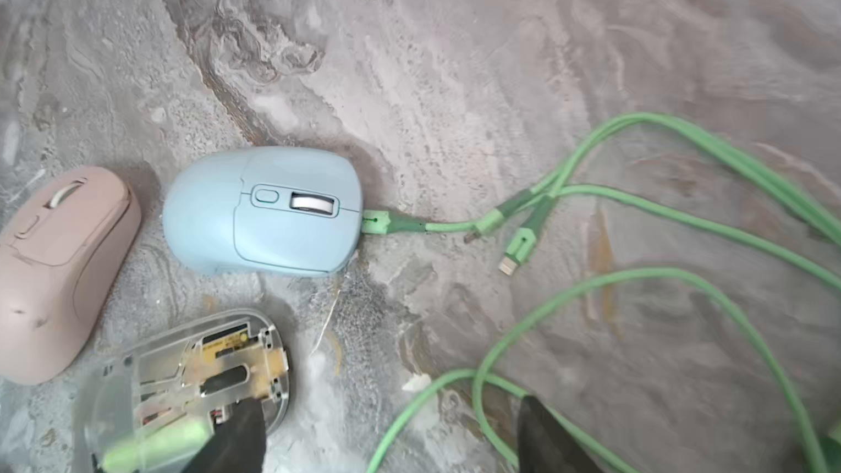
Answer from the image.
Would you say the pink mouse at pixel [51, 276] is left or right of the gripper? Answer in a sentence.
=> With respect to the fingers, the pink mouse at pixel [51, 276] is located on the left.
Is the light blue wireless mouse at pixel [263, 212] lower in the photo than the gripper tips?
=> No.
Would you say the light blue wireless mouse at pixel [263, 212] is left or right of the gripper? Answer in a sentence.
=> With respect to the fingers, the light blue wireless mouse at pixel [263, 212] is located on the left.
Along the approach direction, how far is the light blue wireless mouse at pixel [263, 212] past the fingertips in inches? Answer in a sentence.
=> Counting only the direction the gripper points, the light blue wireless mouse at pixel [263, 212] is ahead of the jaw tips by 3.4 inches.
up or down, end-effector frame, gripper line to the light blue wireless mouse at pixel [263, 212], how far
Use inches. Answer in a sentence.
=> In the wrist camera image, the vertical offset of the light blue wireless mouse at pixel [263, 212] from the gripper's pointing line is 0.4 inches up.
